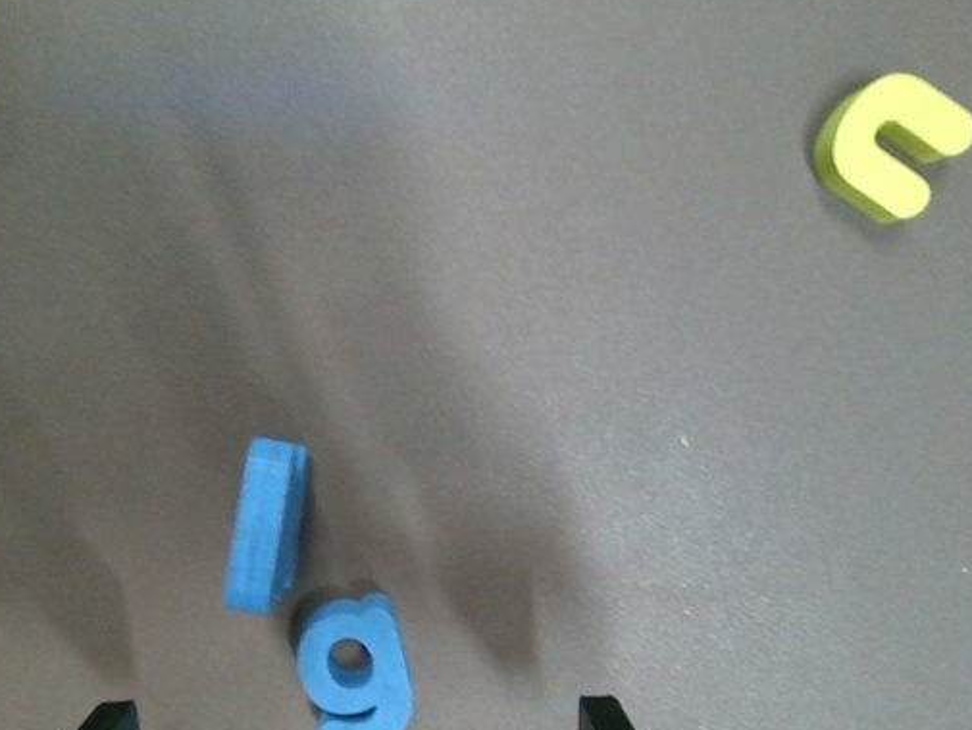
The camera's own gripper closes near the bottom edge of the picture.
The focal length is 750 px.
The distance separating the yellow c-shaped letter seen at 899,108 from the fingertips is 16.7 cm.
